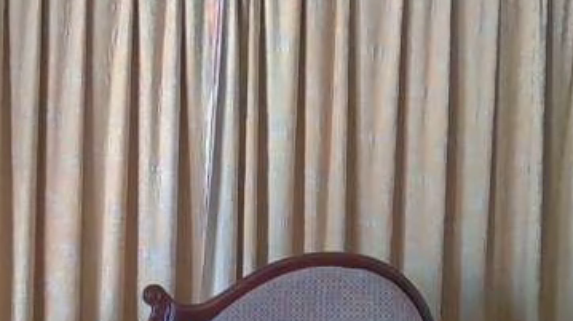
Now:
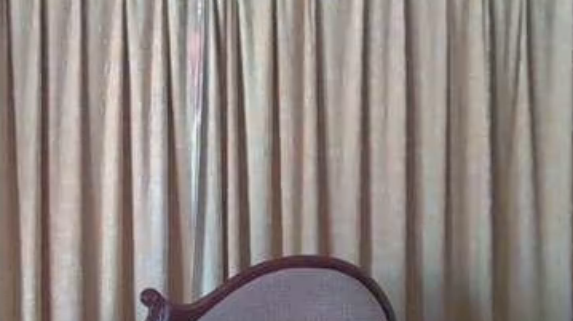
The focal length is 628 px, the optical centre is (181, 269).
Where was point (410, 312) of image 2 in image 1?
[446, 318]
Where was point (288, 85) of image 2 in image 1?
[316, 60]
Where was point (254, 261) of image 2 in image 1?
[272, 257]
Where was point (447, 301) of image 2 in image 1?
[487, 307]
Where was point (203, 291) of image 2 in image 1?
[214, 290]
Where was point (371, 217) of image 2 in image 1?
[404, 211]
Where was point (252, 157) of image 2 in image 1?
[274, 139]
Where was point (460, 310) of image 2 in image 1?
[501, 318]
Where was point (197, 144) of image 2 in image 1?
[212, 124]
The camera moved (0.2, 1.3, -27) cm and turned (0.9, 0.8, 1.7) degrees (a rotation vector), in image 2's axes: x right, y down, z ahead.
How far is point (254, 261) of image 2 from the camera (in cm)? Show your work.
Match in image 1: (272, 257)
Lens distortion: small
Without the rotation = (272, 257) rotated by (-0.9, -0.8, -1.7) degrees = (263, 264)
Disparity in x = 263 - 254 = 9 px, too small to triangulate
Estimated depth ≈ 263.2 cm
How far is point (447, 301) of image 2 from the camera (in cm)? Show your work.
Match in image 1: (487, 307)
Lens distortion: small
Without the rotation = (487, 307) rotated by (-0.9, -0.8, -1.7) degrees = (478, 308)
Disparity in x = 478 - 447 = 31 px
Pixels from centre = 478 - 181 = 297 px
Depth = (focal length × move right - pixels from centre × move ahead) / disparity = (628 × 0.2 - 297 × (-27)) / 31 = (125.6 - (-8019)) / 31 = 8144.6 / 31 = 262.7 cm
